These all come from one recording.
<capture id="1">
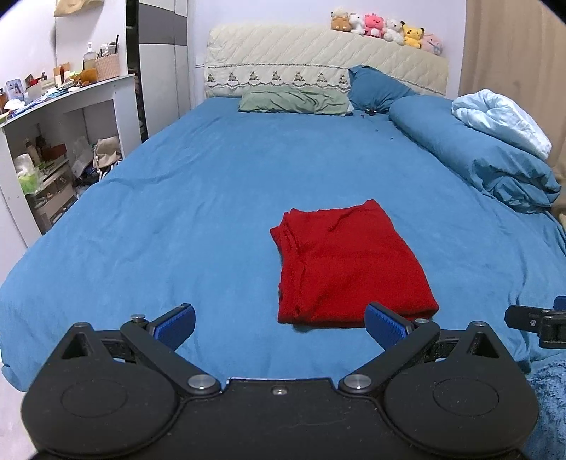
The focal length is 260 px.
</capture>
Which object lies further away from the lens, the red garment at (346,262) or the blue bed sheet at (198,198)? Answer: the blue bed sheet
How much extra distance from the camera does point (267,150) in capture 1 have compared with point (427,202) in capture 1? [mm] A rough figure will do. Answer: 212 mm
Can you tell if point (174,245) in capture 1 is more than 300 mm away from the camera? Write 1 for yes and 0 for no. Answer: 1
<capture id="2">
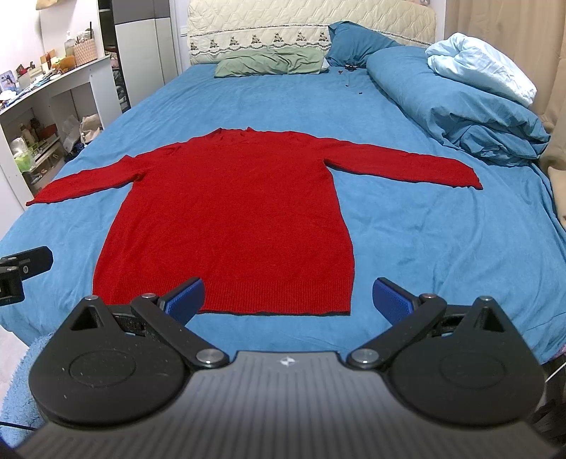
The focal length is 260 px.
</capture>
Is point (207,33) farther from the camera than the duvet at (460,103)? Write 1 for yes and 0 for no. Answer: 1
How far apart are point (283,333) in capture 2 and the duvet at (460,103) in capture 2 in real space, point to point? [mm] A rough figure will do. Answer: 814 mm
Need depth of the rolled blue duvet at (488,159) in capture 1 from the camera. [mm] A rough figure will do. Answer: 592 mm
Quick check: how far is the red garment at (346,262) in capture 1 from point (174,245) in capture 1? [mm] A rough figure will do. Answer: 286 mm
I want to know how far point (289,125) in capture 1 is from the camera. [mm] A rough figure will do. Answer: 1073 mm
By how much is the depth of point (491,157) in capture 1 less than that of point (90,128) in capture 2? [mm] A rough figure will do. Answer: 358 mm
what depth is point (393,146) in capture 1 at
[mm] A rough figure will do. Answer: 940 mm
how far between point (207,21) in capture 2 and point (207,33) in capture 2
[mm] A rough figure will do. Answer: 98 mm
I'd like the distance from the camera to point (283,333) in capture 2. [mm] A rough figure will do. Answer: 311 mm
